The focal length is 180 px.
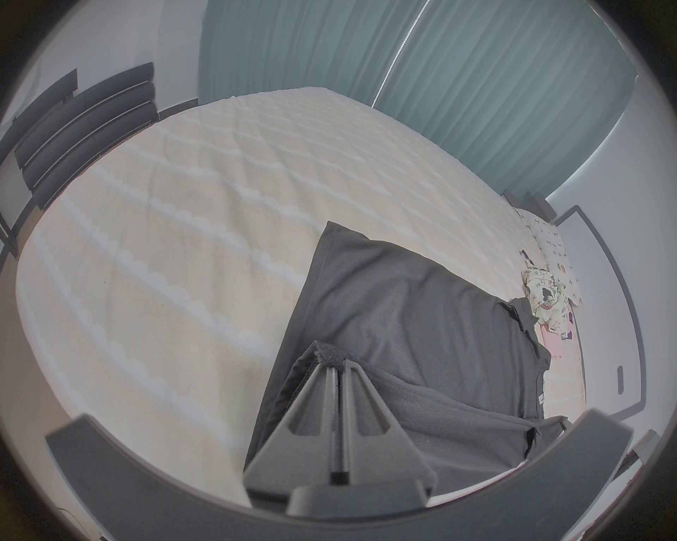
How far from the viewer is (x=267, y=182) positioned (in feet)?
0.766

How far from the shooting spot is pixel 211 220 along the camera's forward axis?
177mm

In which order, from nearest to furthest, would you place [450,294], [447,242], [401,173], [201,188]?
[201,188]
[450,294]
[447,242]
[401,173]

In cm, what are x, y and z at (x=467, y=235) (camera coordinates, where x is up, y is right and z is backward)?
(8.4, 30.4, -37.2)

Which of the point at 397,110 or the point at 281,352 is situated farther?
the point at 397,110

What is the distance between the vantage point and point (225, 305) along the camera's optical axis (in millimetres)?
146

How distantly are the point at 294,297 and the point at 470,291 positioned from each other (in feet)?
0.909

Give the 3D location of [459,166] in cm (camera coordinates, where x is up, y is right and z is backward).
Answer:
(56.7, 66.7, -79.9)

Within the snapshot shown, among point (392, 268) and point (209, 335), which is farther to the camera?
point (392, 268)

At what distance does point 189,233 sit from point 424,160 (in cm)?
69.7

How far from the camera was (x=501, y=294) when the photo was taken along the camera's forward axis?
0.318 metres

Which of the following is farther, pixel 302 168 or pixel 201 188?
pixel 302 168

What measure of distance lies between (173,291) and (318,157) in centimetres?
31.4

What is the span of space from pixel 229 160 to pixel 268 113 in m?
0.281

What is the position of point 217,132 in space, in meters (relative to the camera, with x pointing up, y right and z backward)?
(0.276, -0.238, -0.269)

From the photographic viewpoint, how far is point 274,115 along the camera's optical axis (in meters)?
0.374

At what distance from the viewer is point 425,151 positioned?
636 millimetres

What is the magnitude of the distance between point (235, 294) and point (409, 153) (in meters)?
0.652

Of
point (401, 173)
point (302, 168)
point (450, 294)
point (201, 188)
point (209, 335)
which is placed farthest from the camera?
point (401, 173)

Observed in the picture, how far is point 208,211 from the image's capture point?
0.594ft

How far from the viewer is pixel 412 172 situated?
1.416 ft

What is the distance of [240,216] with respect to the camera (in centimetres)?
19.3

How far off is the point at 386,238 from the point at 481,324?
0.677 feet
